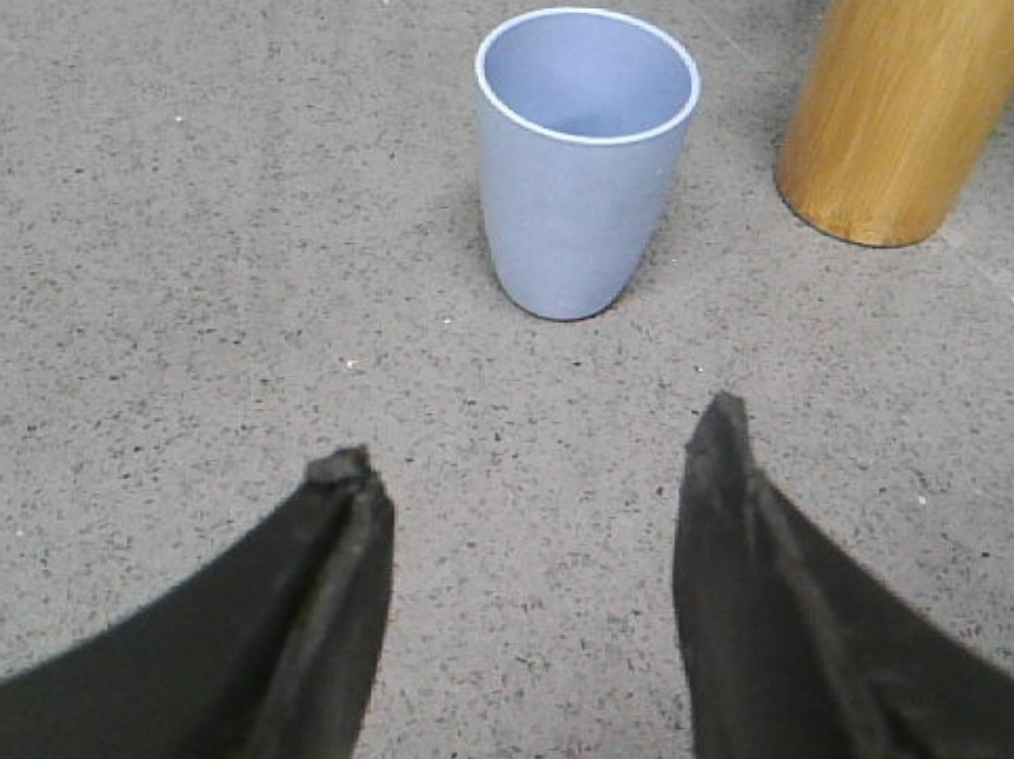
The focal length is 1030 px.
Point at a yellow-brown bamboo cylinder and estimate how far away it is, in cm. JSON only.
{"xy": [926, 51], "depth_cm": 39.5}
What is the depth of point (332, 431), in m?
0.378
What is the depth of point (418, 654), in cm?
32.5
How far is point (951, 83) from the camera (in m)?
0.402
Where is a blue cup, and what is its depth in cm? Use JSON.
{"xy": [589, 93], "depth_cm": 40.6}
